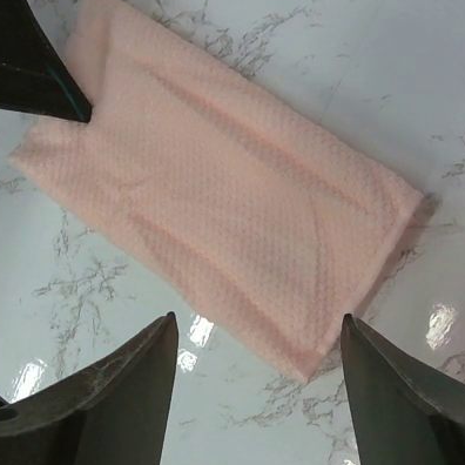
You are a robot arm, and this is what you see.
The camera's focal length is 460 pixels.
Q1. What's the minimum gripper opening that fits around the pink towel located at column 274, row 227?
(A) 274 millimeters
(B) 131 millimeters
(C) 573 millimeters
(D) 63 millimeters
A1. B

